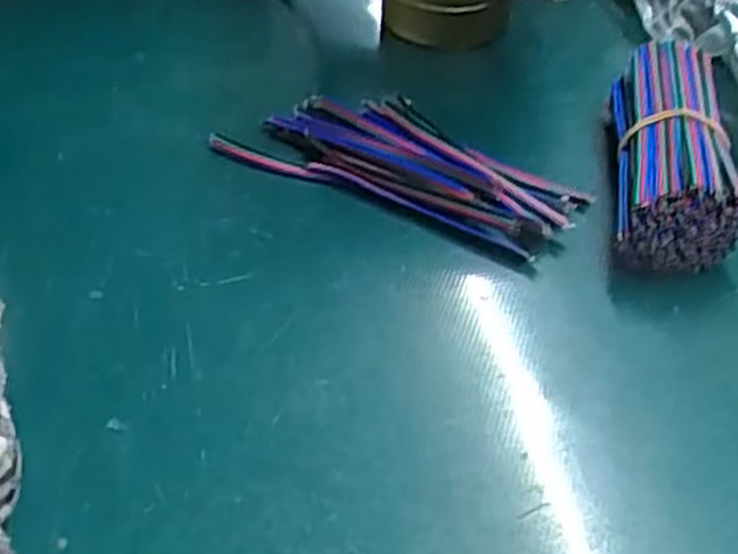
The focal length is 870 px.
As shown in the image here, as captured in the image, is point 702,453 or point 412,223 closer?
point 702,453

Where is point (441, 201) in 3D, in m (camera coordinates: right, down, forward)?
(0.027, -0.028, 0.329)

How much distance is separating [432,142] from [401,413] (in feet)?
0.390

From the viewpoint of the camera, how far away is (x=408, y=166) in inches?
13.28

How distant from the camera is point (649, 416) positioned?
270 mm

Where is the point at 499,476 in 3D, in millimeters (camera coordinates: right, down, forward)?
(38, 58, 255)

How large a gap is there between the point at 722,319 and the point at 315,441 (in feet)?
0.472

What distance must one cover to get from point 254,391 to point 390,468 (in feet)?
0.168

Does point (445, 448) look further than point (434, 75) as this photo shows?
No

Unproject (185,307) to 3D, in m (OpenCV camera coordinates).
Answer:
(-0.064, 0.011, 0.302)

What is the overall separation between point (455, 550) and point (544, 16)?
286mm

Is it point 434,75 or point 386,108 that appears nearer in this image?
point 386,108

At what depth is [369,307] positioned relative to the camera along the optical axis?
0.301 m

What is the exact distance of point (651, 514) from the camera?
247 mm

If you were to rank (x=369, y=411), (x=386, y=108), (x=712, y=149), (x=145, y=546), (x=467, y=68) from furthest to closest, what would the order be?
(x=467, y=68)
(x=386, y=108)
(x=712, y=149)
(x=369, y=411)
(x=145, y=546)

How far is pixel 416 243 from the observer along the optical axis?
320mm

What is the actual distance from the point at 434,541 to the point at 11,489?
0.113 meters

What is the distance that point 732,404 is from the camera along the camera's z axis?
0.891 ft

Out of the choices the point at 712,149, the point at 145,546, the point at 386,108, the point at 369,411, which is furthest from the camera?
the point at 386,108

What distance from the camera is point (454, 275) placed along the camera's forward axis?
1.011 ft

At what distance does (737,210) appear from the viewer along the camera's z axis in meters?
0.293

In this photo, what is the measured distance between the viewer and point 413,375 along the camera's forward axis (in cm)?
28.1

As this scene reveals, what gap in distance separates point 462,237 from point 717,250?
0.286 feet
